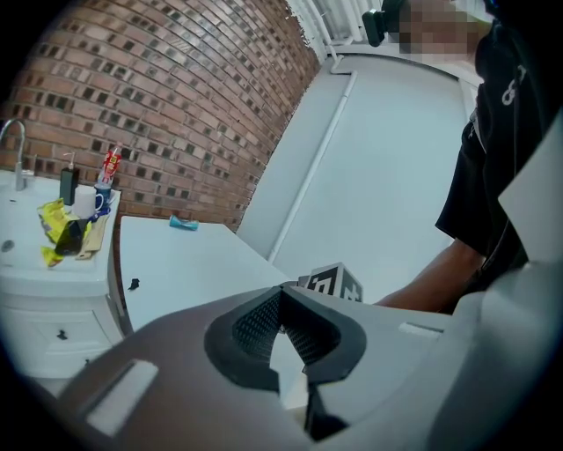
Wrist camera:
depth to point <302, 253>: 82.9 centimeters
farther one between point <199, 262> and point <244, 221>: point <244, 221>
direct distance point <193, 285>–point <318, 173>: 85.8 centimeters
point <318, 173>/point <193, 285> closer to camera: point <193, 285>
